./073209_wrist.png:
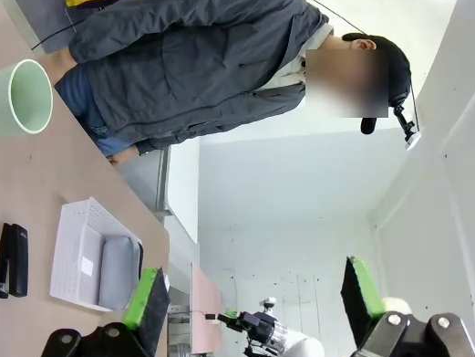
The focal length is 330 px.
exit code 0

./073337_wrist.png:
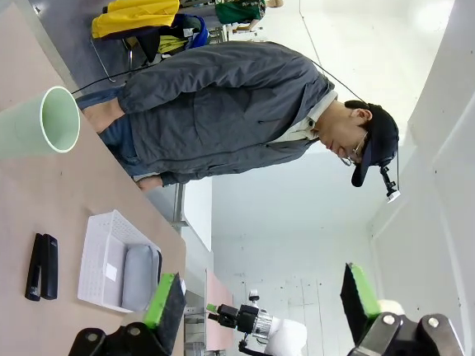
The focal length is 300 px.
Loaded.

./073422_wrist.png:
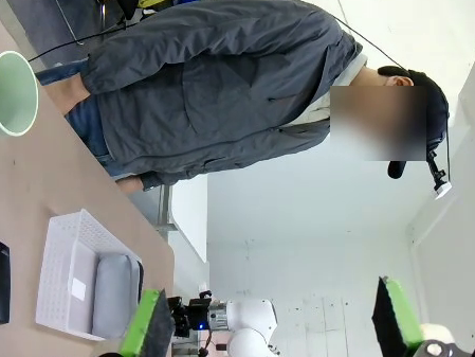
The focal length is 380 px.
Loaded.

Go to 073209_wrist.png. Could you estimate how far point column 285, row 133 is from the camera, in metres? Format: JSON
{"value_m": 2.55}
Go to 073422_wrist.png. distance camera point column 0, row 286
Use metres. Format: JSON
{"value_m": 0.42}
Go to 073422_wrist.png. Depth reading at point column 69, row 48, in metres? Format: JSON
{"value_m": 2.09}
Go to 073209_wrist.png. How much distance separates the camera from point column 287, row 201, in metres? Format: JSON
{"value_m": 3.25}
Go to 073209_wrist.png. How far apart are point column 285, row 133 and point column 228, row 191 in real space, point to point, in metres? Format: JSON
{"value_m": 0.87}
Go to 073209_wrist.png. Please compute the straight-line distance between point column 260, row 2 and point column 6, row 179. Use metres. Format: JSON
{"value_m": 0.65}
